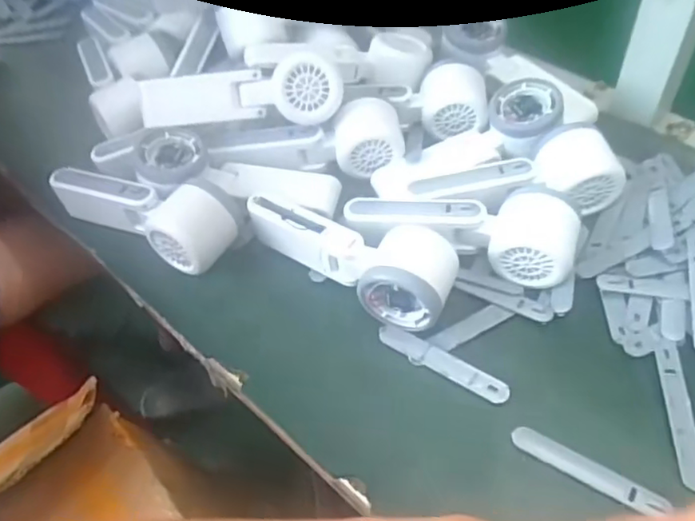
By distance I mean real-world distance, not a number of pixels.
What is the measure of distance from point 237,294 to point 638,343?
0.930ft

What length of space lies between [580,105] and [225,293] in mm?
338

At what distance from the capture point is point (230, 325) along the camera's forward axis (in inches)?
17.79

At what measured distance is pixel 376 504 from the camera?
369 millimetres

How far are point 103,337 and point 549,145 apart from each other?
0.795m

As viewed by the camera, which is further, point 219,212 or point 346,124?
point 346,124

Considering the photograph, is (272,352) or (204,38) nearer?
(272,352)

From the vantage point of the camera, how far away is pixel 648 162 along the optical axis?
514mm

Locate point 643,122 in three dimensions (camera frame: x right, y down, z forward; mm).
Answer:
(257, -119, 538)

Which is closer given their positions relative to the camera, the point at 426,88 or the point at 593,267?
the point at 593,267

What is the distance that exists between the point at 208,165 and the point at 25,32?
0.357 m

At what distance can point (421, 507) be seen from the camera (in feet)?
1.211

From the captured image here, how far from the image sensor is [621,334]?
419 millimetres

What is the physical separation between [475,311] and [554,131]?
0.540 feet

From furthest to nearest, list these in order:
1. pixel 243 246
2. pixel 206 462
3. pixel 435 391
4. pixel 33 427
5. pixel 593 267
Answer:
pixel 206 462
pixel 33 427
pixel 243 246
pixel 593 267
pixel 435 391

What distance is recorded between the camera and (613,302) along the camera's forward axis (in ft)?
1.431

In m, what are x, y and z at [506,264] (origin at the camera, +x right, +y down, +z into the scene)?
(0.112, 0.003, 0.439)

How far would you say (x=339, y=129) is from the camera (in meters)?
0.511

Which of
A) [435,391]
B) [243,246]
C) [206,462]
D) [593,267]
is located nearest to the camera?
[435,391]

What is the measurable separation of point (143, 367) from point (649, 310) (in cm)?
90.7

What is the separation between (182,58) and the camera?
1.885ft

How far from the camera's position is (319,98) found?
49.7 cm

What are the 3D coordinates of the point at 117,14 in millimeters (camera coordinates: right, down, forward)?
(-244, -261, 658)
